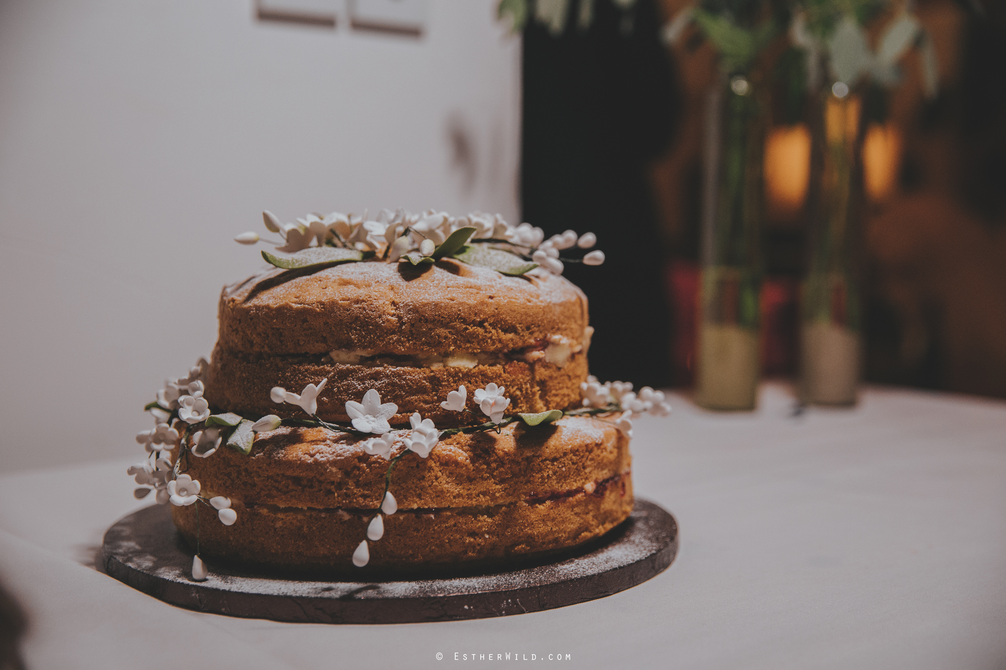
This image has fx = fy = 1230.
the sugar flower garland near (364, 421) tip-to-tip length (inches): 11
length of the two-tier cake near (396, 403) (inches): 10
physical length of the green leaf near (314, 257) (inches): 2
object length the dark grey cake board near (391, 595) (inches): 11
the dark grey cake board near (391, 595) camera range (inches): 23
